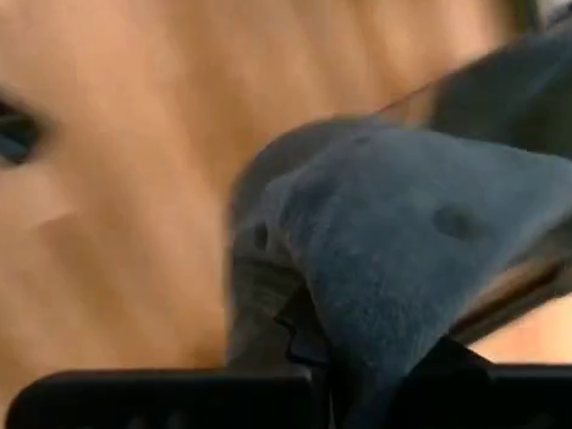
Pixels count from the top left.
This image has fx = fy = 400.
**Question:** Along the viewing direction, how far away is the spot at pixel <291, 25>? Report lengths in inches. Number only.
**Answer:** 12.2

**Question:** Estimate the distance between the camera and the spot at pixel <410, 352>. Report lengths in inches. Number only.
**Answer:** 2.4

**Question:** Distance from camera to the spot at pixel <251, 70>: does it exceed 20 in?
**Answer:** No

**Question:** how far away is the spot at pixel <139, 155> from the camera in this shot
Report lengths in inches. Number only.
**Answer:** 12.3

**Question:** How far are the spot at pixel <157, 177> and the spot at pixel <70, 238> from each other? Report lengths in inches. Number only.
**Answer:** 3.3

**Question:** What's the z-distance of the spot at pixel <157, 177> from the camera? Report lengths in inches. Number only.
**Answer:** 12.5

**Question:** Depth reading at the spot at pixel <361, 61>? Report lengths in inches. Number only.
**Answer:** 12.7

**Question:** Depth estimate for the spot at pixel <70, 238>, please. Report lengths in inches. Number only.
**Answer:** 12.5

